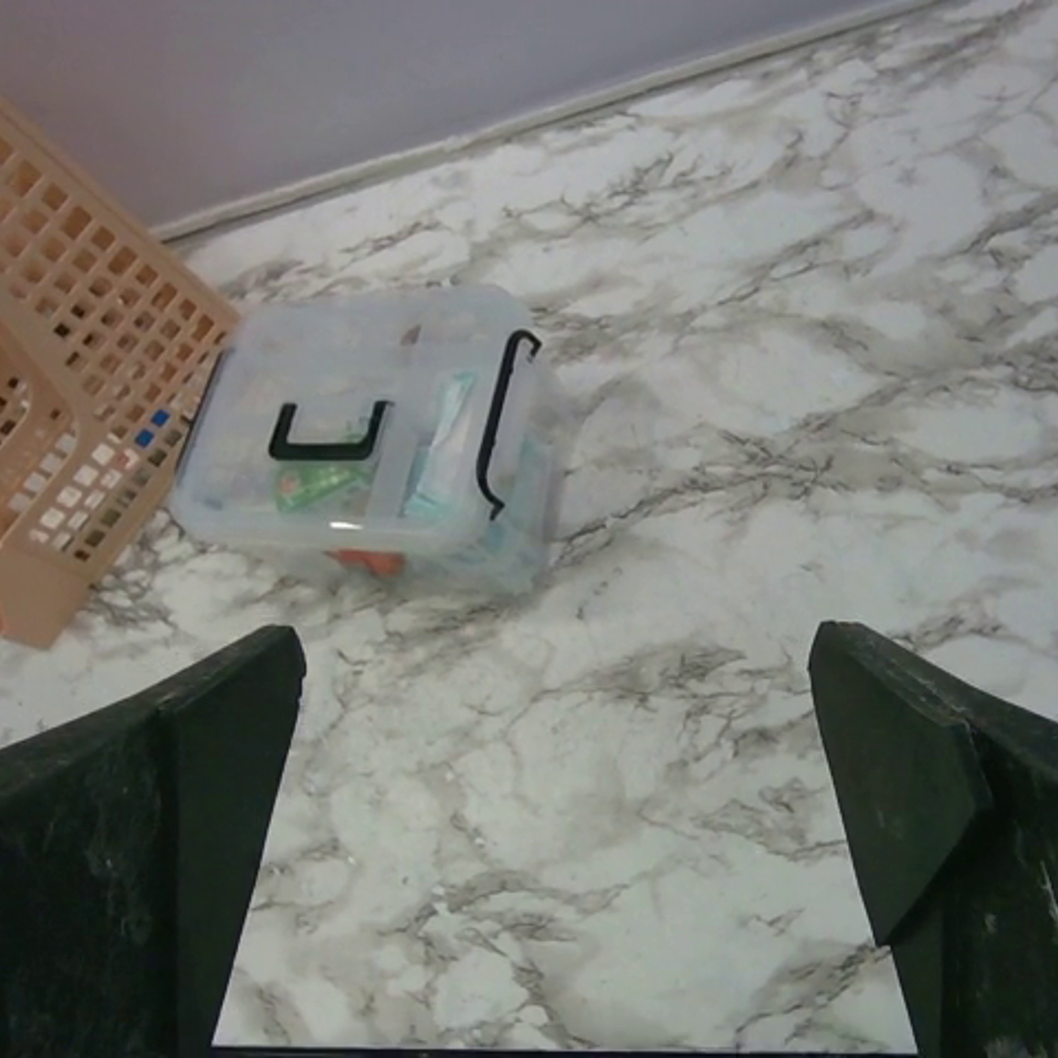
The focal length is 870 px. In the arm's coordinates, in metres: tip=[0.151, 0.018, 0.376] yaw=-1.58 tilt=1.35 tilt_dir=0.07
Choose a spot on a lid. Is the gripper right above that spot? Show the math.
Lid: pixel (362, 419)
Going straight down, the gripper lands at: (805, 851)
Offset right in the picture: about -0.214 m
Offset up in the picture: about 0.239 m
Picture right, in the arm's axes = (cos(yaw), sin(yaw)) = (cos(-1.58), sin(-1.58)) = (-0.009, -1.000)
Picture up, in the arm's axes = (-sin(yaw), cos(yaw)) = (1.000, -0.009)
Move = offset right * picture right + offset up * picture up = -0.214 * (-0.009, -1.000) + 0.239 * (1.000, -0.009) = (0.241, 0.212) m
New position = tip + move = (0.151, 0.018) + (0.241, 0.212) = (0.392, 0.230) m
Length of the move = sqrt(0.241^2 + 0.212^2) = 0.321 m
Lined up (within 0.02 m)? 0.321 >= 0.02, so no
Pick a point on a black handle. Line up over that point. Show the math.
Black handle: pixel (519, 336)
Going straight down, the gripper lands at: (805, 851)
Offset right in the picture: about -0.115 m
Offset up in the picture: about 0.275 m
Picture right, in the arm's axes = (cos(yaw), sin(yaw)) = (cos(-1.58), sin(-1.58)) = (-0.009, -1.000)
Picture up, in the arm's axes = (-sin(yaw), cos(yaw)) = (1.000, -0.009)
Move = offset right * picture right + offset up * picture up = -0.115 * (-0.009, -1.000) + 0.275 * (1.000, -0.009) = (0.276, 0.113) m
New position = tip + move = (0.151, 0.018) + (0.276, 0.113) = (0.427, 0.131) m
Length of the move = sqrt(0.276^2 + 0.113^2) = 0.298 m
Lined up before the move (within 0.02 m)? 0.298 >= 0.02, so no
